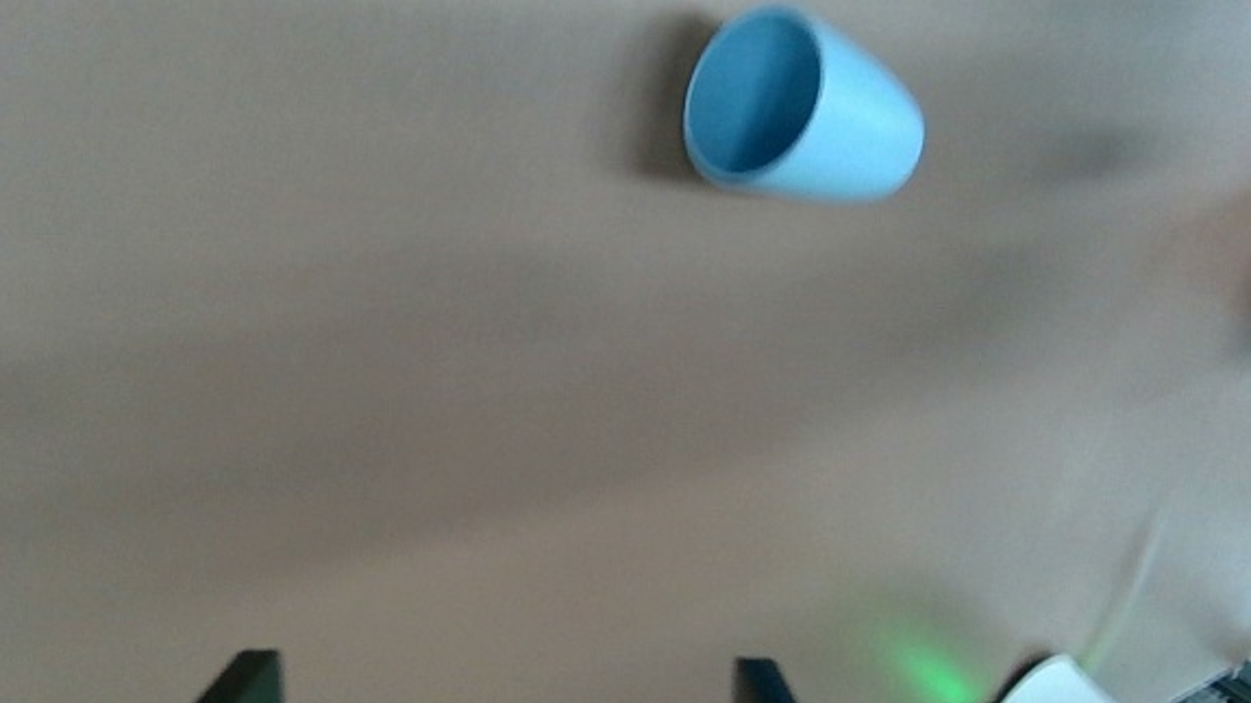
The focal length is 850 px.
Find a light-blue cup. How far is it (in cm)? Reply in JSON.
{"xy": [827, 144], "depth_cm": 34.7}
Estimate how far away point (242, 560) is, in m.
0.376
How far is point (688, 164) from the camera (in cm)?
41.0
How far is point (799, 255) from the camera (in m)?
0.470
